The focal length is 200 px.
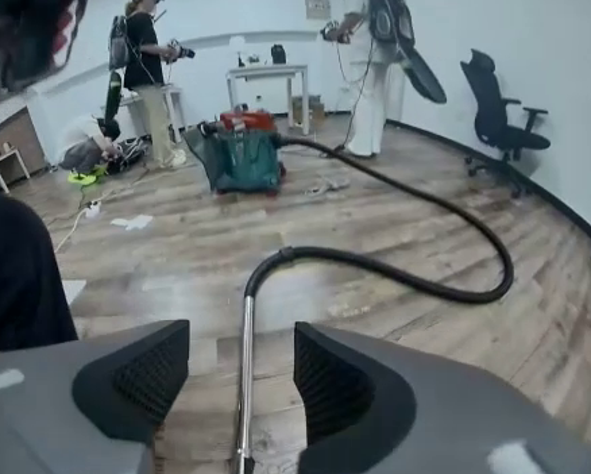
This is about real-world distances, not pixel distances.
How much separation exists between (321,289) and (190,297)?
1.360 feet

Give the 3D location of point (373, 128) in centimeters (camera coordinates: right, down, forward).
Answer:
(64.1, -82.5, 149.9)

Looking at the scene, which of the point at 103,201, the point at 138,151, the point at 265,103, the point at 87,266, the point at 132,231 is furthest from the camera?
the point at 265,103

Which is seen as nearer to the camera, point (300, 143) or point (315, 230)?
point (315, 230)

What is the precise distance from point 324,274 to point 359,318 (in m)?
0.179

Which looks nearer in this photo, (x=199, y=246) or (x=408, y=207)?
(x=199, y=246)

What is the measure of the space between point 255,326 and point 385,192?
101.0 centimetres

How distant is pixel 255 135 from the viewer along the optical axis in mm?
900

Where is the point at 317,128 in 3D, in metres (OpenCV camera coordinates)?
(0.350, -1.442, 2.596)

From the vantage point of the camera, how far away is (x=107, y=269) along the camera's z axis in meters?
0.603

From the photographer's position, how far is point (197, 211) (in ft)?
3.157

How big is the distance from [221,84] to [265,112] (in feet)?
8.581

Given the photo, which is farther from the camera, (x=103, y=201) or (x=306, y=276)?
(x=103, y=201)

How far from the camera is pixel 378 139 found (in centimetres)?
155.7

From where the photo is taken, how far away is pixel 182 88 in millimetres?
2370

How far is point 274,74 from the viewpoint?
5.641 ft

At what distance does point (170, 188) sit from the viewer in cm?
118.0

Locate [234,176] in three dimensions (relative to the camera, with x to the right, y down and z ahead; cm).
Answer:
(-32.5, -33.4, 103.8)

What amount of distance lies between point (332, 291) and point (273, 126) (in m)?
0.828

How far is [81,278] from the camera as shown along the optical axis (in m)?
0.538

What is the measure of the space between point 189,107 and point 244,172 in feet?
8.961

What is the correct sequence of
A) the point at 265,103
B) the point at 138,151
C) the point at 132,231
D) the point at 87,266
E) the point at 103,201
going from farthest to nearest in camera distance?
1. the point at 265,103
2. the point at 138,151
3. the point at 103,201
4. the point at 132,231
5. the point at 87,266

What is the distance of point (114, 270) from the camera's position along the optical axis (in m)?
0.603
